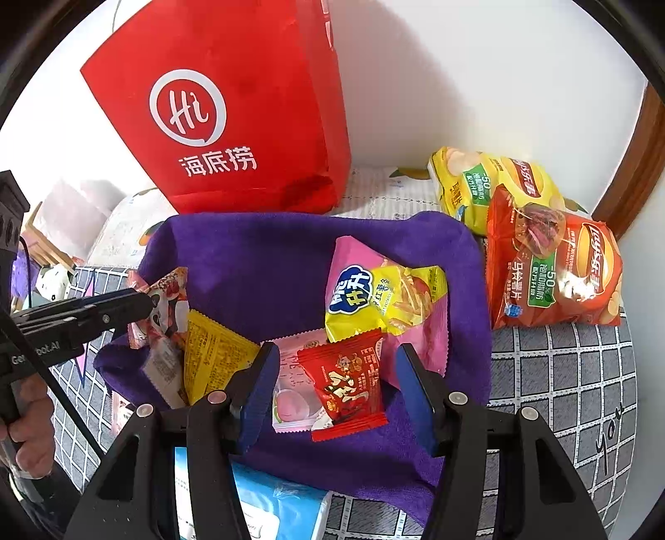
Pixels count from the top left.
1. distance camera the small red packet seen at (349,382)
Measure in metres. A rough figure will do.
0.15
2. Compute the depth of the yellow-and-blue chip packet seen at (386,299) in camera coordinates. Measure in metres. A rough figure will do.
0.15
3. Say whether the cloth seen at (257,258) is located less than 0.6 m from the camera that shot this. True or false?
True.
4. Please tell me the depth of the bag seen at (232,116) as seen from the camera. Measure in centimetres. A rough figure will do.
16
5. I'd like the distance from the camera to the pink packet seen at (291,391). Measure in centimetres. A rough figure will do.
17
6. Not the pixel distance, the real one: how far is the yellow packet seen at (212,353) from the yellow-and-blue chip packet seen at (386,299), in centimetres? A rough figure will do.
13
